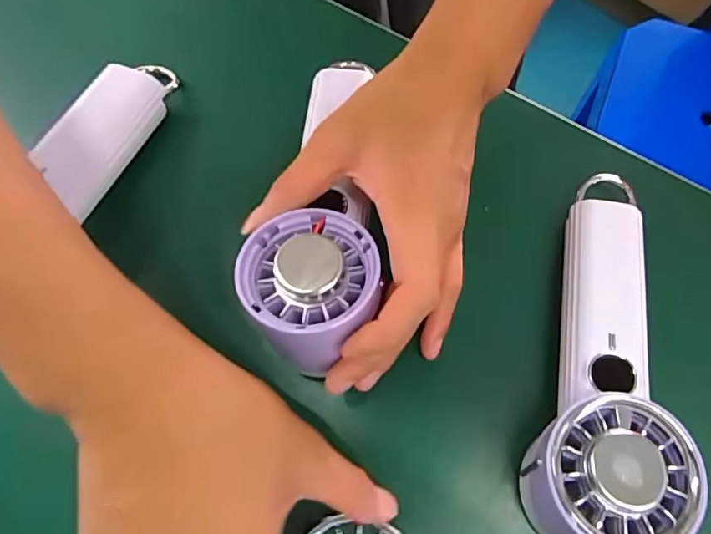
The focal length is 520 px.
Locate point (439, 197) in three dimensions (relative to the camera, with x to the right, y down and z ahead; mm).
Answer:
(40, -31, 236)

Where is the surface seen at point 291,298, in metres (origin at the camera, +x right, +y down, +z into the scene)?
(-0.027, 0.015, 0.237)

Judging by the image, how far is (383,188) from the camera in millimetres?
237

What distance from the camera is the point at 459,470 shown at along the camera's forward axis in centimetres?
35.2

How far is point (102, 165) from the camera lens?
1.041 feet

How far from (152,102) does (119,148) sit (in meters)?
0.035

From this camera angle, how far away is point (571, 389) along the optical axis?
0.227 m

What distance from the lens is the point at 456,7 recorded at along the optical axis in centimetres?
26.2

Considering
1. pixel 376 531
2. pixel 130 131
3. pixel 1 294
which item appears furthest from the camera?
pixel 130 131

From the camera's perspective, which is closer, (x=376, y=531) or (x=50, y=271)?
(x=50, y=271)

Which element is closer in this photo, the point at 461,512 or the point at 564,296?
the point at 564,296

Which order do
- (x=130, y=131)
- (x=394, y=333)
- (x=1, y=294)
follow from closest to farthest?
(x=1, y=294)
(x=394, y=333)
(x=130, y=131)

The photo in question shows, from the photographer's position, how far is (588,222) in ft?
0.871

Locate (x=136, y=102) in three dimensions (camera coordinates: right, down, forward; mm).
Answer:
(-124, -95, 332)

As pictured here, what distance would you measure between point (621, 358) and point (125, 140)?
11.66 inches

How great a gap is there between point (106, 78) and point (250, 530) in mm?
274

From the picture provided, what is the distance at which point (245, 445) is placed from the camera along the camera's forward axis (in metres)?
0.200

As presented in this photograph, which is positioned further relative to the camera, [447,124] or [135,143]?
[135,143]

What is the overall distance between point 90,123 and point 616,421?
1.044 feet

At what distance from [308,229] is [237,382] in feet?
0.271

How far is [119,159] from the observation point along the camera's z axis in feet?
1.069

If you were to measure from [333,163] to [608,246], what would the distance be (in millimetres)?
148

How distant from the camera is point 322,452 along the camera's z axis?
21.9cm
